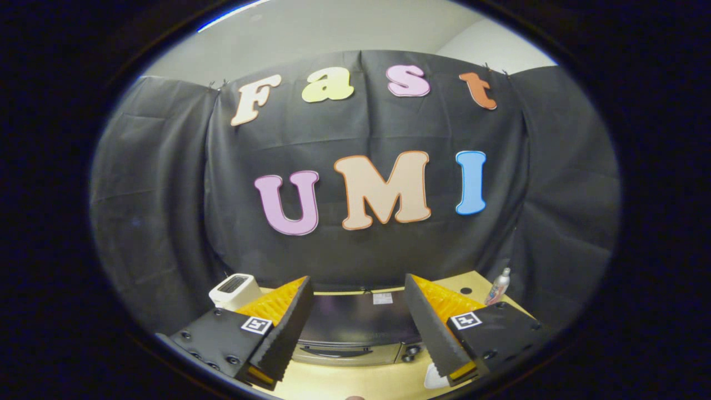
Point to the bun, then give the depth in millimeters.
Not visible
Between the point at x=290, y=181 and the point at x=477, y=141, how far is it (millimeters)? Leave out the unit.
833
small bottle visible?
Yes
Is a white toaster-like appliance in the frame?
Yes
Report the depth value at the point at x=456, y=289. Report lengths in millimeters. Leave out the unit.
618
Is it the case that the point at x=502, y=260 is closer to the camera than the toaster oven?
No
